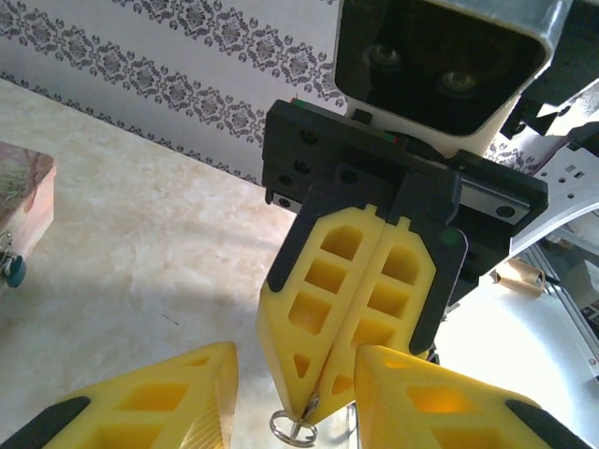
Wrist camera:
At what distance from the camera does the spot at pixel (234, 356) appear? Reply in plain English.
The camera depth at the spot at pixel (234, 356) is 87 mm.
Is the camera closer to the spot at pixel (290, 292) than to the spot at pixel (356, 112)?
Yes
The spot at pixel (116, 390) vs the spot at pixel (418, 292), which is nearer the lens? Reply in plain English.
Weighing the spot at pixel (116, 390) against the spot at pixel (418, 292) for camera distance, the nearer is the spot at pixel (116, 390).
